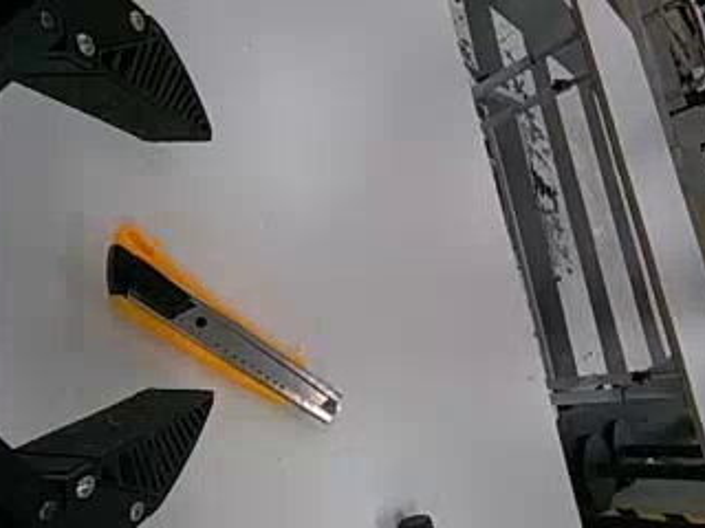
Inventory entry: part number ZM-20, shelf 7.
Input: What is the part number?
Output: The part number is ZM-20.
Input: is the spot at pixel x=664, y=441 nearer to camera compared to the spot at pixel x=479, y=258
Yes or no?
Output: no
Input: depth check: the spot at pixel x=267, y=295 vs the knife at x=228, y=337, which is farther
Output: spot at pixel x=267, y=295
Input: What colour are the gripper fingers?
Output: Black
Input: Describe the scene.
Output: A utility knife lies on a plain white surface between two black gripper fingers at the left. On the right is a grey metal frame with long bars, and a small dark object is partly visible at the bottom edge.
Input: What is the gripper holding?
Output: Nothing
